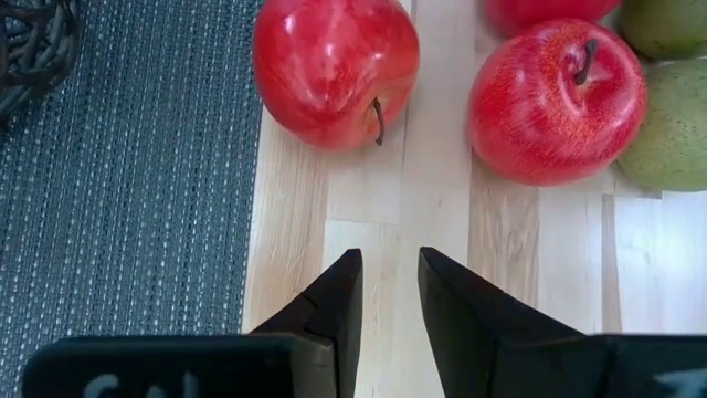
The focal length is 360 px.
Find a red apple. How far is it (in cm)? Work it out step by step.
Pixel: (558, 100)
Endpoints: (499, 47), (611, 160)
Span in the image = √((611 - 499)² + (160 - 47)²) = 159 px
Actual span ≈ 7.6 cm
Depth = focal length · actual span / span in the image = 360 · 7.6 / 159 = 17.2 cm
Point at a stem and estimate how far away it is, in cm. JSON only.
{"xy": [590, 48], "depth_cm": 15.7}
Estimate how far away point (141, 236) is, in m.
0.197
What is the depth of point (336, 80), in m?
0.154
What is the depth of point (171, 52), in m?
0.209
